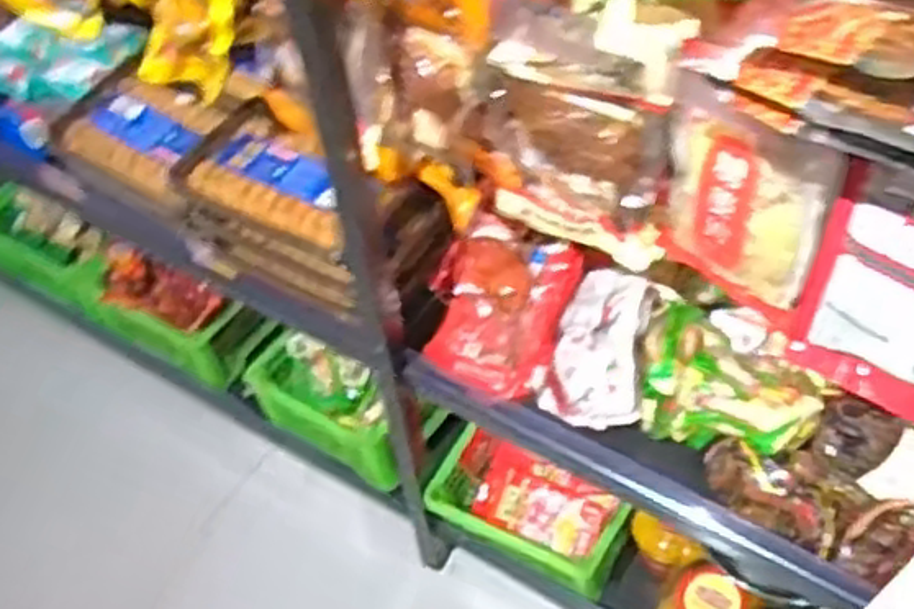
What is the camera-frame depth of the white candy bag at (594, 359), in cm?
117.3
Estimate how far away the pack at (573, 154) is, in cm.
95.3
